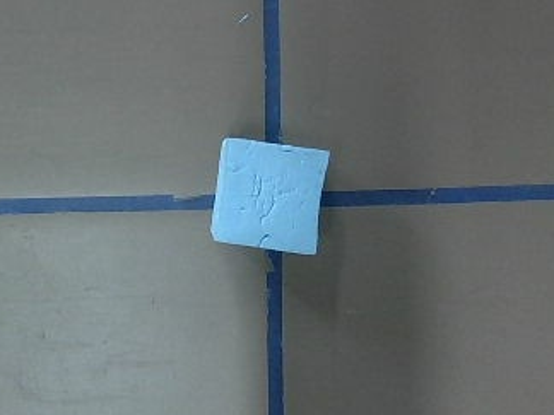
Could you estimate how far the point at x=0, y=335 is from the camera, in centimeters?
49.9 centimetres
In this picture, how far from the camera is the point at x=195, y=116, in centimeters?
50.1 centimetres
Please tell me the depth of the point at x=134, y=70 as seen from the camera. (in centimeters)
49.5 centimetres
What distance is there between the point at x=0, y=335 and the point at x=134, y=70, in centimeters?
19.2 centimetres
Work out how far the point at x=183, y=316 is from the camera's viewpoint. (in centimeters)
50.9 centimetres
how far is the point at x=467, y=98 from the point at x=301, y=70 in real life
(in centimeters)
10.5 centimetres
